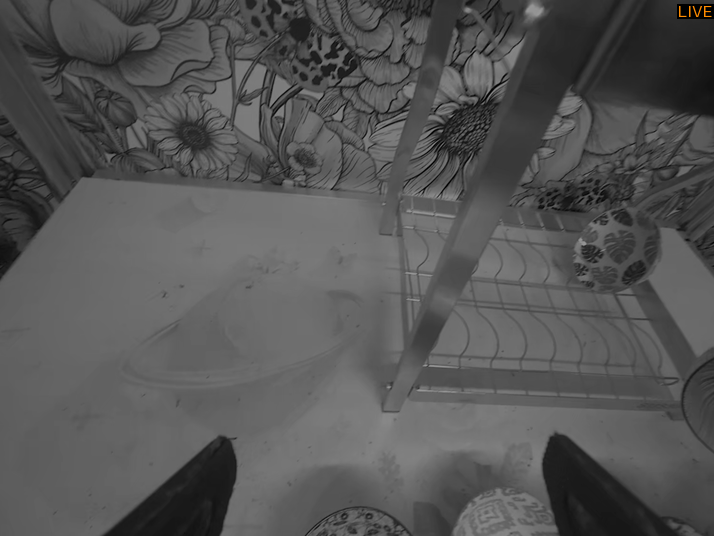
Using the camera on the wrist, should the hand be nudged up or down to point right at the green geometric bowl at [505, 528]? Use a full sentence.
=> To face the green geometric bowl at [505, 528] head-on, the arm should shift in its camera frame down.
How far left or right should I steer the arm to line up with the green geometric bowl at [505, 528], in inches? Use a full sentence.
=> The left/right gap between the gripper fingers and the green geometric bowl at [505, 528] measures 4.3 inches right.
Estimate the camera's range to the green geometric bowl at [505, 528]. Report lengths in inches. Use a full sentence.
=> Relative to the camera, the green geometric bowl at [505, 528] sits at a depth of 11.9 inches.
